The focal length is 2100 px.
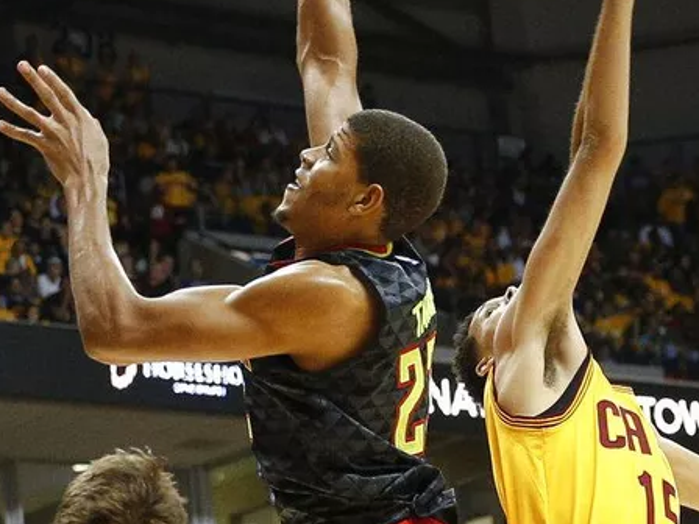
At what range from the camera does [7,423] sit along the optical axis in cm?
1734

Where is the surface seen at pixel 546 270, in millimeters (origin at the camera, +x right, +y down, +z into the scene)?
(425, 18, 4544)

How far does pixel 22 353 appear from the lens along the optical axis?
14.9 m

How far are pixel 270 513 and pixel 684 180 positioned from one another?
740cm

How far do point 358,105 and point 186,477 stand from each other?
50.1 ft

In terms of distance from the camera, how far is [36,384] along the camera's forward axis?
14998 millimetres

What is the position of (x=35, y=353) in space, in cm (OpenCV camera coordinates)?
(-226, 66, 1502)

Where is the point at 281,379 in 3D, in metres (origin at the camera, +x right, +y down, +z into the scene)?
(-0.12, 0.22, 3.84)

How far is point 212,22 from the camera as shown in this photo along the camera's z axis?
24246 mm

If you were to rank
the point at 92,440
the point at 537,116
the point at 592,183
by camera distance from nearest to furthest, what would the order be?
the point at 592,183
the point at 92,440
the point at 537,116

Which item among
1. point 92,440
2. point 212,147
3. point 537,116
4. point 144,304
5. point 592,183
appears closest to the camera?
point 144,304

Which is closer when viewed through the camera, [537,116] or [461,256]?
[461,256]

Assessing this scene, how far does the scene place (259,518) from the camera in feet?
65.9

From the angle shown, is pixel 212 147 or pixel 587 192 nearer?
pixel 587 192

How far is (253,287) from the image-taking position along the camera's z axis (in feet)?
12.3

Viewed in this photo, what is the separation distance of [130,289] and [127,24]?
20.1 metres

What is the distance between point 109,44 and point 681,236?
6.76m

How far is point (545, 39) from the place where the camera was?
26366mm

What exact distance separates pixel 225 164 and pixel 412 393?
58.0 ft

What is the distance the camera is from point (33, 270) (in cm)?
1683

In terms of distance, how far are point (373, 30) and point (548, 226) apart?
21.2m

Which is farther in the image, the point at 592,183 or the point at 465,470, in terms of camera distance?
the point at 465,470

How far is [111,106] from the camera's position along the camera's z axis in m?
21.9
